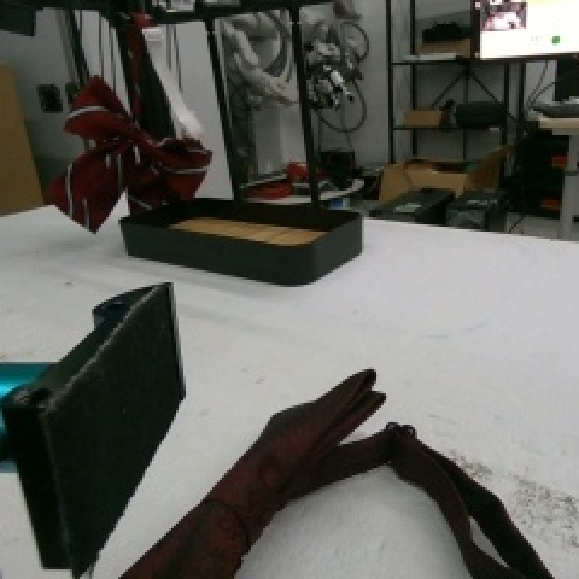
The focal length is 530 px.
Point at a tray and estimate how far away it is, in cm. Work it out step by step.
Location: (281, 230)
Endpoints: (120, 233), (361, 249)
Span in pixels = √((361 − 120)² + (249 − 233)²) = 242 px
Actual span ≈ 20.4 cm
Depth = focal length × actual span / span in pixels = 530 × 20.4 / 242 = 44.7 cm
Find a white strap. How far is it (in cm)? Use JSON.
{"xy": [184, 117], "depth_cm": 43.0}
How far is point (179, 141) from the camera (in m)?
0.474
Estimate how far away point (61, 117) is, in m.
2.165
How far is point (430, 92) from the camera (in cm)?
326.9
